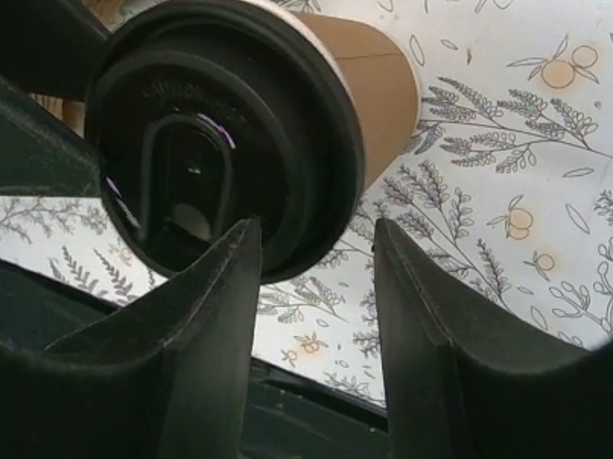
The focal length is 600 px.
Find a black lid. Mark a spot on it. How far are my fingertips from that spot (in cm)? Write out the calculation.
Where the fingertips would meet: at (315, 234), depth ≈ 14.9 cm
Black lid: at (224, 120), depth ≈ 15.1 cm
Forward = object depth - fingertip depth = 15.1 - 14.9 = 0.2 cm
Right of the fingertips ≈ -2.3 cm
Down from the fingertips ≈ -2.8 cm
Distance = √(forward² + right² + down²) = √(0.2² + (-2.3)² + (-2.8)²) = 3.6 cm
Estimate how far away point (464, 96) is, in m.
0.24
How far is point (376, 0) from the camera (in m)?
0.25
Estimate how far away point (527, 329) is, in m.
0.08
